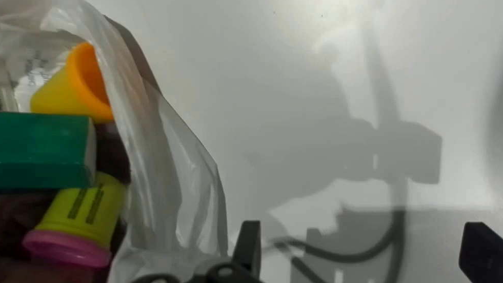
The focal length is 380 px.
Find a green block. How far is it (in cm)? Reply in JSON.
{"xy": [28, 150], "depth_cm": 21.3}
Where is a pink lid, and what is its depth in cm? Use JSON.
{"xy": [60, 246], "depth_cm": 23.7}
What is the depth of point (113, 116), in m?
0.233
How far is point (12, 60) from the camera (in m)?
0.270
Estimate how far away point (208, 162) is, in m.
0.261
